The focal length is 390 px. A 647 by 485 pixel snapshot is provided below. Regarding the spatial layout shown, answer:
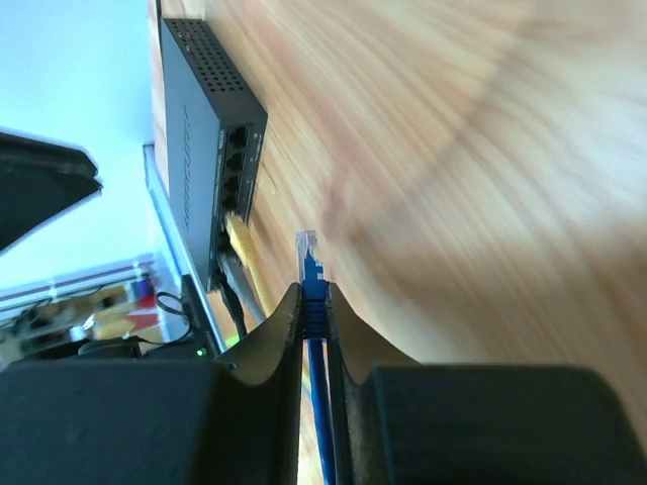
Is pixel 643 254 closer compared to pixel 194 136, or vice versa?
pixel 643 254

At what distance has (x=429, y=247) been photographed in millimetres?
118

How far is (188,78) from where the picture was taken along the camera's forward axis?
206 mm

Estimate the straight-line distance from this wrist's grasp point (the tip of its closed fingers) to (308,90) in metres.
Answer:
0.08

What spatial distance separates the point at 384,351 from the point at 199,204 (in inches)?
7.70

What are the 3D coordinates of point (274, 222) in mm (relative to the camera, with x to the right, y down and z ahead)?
(-25, -10, 217)

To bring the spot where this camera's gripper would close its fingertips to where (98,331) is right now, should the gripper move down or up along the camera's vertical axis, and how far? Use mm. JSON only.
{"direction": "down", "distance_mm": 183}

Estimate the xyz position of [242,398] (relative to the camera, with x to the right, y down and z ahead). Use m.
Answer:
(-0.009, 0.018, 0.044)

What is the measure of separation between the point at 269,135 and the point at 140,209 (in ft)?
1.74

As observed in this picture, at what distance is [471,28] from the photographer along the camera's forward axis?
0.09 metres

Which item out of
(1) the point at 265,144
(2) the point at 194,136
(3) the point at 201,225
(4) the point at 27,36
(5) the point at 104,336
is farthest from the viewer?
(5) the point at 104,336

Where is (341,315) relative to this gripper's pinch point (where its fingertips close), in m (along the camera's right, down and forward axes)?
(0.007, 0.001, -0.040)

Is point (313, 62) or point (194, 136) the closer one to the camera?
point (313, 62)

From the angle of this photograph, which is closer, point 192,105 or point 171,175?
point 192,105

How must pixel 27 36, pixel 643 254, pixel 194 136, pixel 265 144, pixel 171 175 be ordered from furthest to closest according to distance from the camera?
pixel 27 36 → pixel 171 175 → pixel 194 136 → pixel 265 144 → pixel 643 254

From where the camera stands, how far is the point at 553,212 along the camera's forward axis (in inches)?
3.27

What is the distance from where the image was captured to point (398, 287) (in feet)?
0.44

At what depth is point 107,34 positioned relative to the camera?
41.3 centimetres

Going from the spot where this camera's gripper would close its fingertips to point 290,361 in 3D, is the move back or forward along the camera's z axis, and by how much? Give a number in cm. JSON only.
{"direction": "back", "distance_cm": 5.6}

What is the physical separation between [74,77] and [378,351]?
19.58 inches

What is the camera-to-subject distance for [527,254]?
90 millimetres

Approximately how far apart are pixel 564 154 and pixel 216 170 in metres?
0.16

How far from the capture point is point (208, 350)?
428 mm

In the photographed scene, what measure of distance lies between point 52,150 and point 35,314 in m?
0.70

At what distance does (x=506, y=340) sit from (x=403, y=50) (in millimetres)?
83

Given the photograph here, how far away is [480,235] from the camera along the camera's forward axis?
0.10m

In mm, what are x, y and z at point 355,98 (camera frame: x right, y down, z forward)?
(12, -48, 132)
